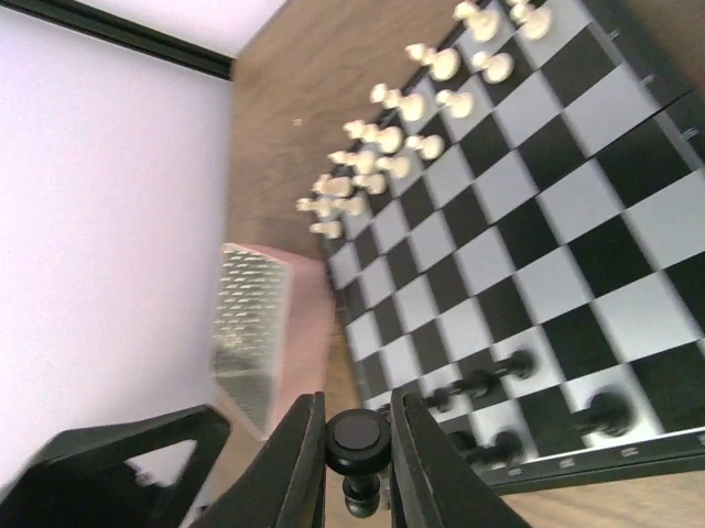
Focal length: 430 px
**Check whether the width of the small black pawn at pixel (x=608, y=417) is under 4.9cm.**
Yes.

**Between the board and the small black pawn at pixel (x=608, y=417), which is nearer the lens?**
The small black pawn.

